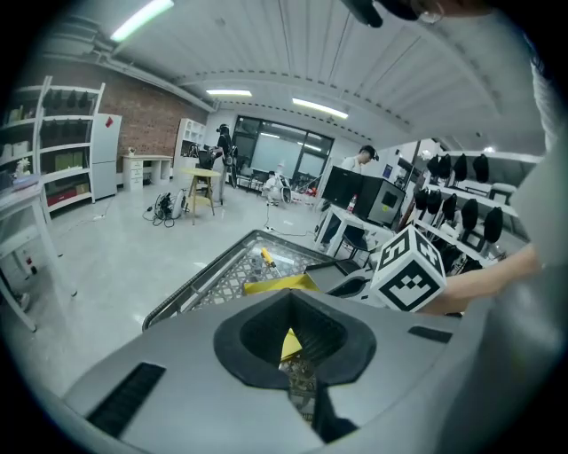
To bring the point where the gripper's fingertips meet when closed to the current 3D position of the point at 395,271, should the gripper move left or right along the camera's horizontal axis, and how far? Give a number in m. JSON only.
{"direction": "right", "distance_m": 0.105}

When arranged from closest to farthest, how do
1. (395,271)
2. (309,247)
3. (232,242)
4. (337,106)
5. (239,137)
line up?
(395,271) < (232,242) < (309,247) < (337,106) < (239,137)

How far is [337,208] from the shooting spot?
5.301 feet

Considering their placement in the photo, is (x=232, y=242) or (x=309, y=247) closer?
(x=232, y=242)

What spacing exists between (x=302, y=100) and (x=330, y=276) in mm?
3258

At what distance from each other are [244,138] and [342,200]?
443.1 cm

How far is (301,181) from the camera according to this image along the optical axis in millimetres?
4513

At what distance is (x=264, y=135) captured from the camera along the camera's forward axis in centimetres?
413.3

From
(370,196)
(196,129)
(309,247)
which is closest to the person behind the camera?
(370,196)

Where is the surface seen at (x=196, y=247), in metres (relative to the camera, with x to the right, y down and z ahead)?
(-1.015, 0.259, 1.334)

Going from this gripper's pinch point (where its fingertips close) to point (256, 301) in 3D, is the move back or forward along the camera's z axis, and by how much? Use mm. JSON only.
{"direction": "back", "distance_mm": 30}

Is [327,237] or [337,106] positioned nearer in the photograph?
[327,237]

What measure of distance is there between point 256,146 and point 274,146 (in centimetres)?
67.6

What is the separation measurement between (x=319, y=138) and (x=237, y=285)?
488.8 cm

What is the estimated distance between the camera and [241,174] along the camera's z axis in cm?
461.2

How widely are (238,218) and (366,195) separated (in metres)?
1.97

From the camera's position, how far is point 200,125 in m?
3.43

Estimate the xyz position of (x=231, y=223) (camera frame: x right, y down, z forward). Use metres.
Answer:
(-0.892, -0.032, 2.059)

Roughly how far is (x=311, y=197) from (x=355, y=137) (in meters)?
2.49

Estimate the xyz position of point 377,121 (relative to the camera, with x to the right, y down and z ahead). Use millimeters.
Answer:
(2099, -2411, 2271)

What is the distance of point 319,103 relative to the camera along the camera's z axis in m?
2.51

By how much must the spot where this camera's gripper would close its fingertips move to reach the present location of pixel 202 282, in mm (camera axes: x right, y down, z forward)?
(-253, 115, 226)

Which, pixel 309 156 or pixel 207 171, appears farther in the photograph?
pixel 309 156

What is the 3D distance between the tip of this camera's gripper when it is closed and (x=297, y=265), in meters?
0.46

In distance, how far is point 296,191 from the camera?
455.8 cm

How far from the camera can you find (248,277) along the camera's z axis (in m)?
0.41

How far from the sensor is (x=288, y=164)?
4394 mm
